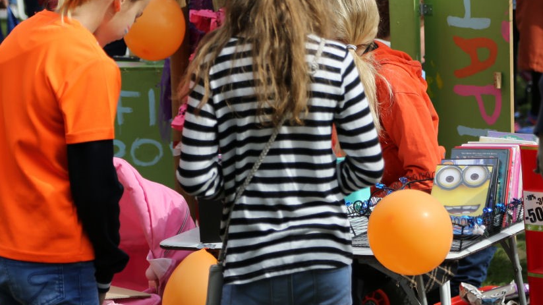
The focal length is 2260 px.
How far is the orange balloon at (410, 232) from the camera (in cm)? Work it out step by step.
Edge pixels: (410, 189), (410, 275)
Physical span ≈ 24.1 cm
Span in the image = 275 - 189 = 86 px
Depth = focal length · physical span / span in the image = 2260 · 24.1 / 86 = 633.3 cm
